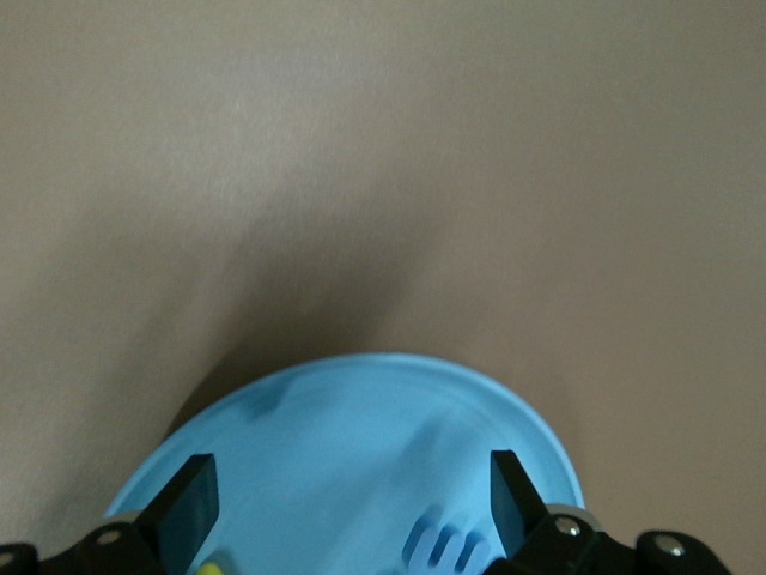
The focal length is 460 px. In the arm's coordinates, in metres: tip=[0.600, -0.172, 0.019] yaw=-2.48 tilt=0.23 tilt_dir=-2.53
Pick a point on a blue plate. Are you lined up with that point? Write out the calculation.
Blue plate: pixel (360, 419)
Where the gripper would land: (344, 431)
Gap right in the image: about 0.007 m
Gap up in the image: about 0.004 m
Image right, in the arm's axes = (cos(yaw), sin(yaw)) = (cos(-2.48), sin(-2.48)) = (-0.789, -0.614)
Image up, in the arm's axes = (-sin(yaw), cos(yaw)) = (0.614, -0.789)
Move = gap right * image right + gap up * image up = 0.007 * (-0.789, -0.614) + 0.004 * (0.614, -0.789) = (-0.003, -0.007) m
New position = tip + move = (0.600, -0.172) + (-0.003, -0.007) = (0.597, -0.179) m
Distance to move = sqrt((-0.003)^2 + (-0.007)^2) = 0.008 m
Lined up (within 0.02 m)? 0.008 < 0.02, so yes
